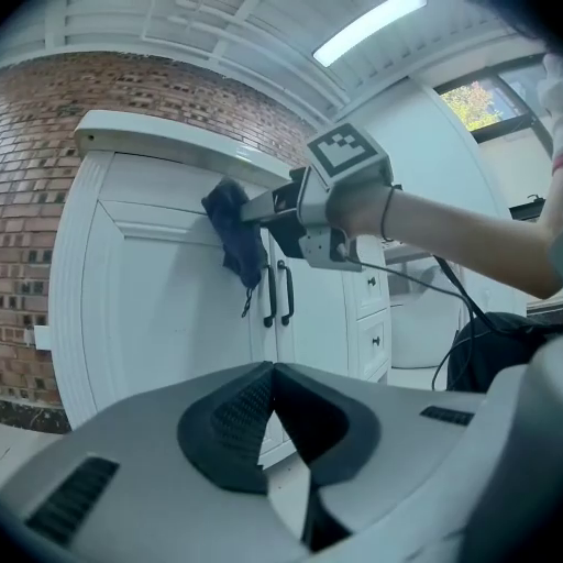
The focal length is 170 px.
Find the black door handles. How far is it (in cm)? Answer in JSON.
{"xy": [273, 297], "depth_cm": 28.9}
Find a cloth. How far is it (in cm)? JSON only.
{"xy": [232, 235], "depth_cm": 22.3}
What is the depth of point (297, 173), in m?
0.155
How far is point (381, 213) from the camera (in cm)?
14.0
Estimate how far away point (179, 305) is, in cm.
21.8
